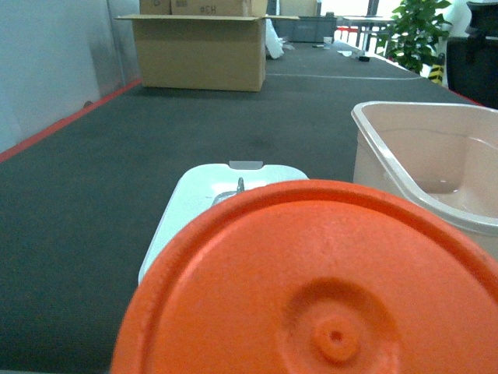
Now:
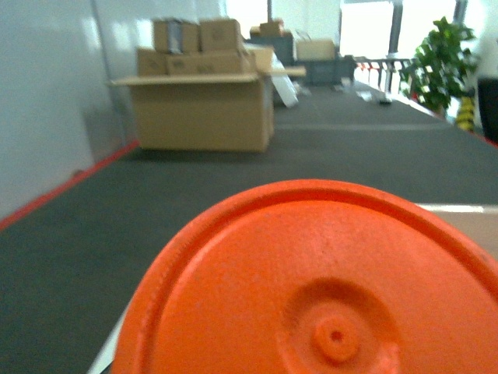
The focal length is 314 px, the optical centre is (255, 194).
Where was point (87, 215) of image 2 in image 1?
[113, 133]
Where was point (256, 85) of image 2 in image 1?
[255, 27]
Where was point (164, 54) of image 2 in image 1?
out of view
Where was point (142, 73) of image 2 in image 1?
[145, 12]
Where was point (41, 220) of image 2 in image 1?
[71, 136]
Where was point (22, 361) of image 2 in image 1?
[106, 213]
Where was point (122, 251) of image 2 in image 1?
[155, 155]
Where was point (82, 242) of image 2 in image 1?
[117, 150]
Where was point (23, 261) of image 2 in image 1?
[71, 161]
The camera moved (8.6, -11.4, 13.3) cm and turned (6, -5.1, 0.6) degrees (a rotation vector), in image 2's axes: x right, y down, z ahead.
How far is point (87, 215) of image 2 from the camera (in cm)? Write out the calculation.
Match in image 1: (113, 133)
Lens distortion: small
Corrected for the turn = (113, 133) rotated by (-6, 5.1, -0.6) degrees = (147, 169)
Disparity in x = 147 - 87 = 60 px
Pixels from centre = 147 - 255 = -108 px
Depth = (focal length · move right - pixels from centre · move ahead) / disparity = (314 · 8.6 - (-108) · 13.3) / 60 = (2700.4 - (-1436.4)) / 60 = 4136.8 / 60 = 68.9 cm
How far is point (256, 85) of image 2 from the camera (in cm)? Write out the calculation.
Match in image 1: (255, 27)
Lens distortion: small
Corrected for the turn = (255, 27) rotated by (-6, 5.1, -0.6) degrees = (281, 66)
Disparity in x = 281 - 256 = 25 px
Pixels from centre = 281 - 255 = 26 px
Depth = (focal length · move right - pixels from centre · move ahead) / disparity = (314 · 8.6 - 26 · 13.3) / 25 = (2700.4 - 345.8) / 25 = 2354.6 / 25 = 94.2 cm
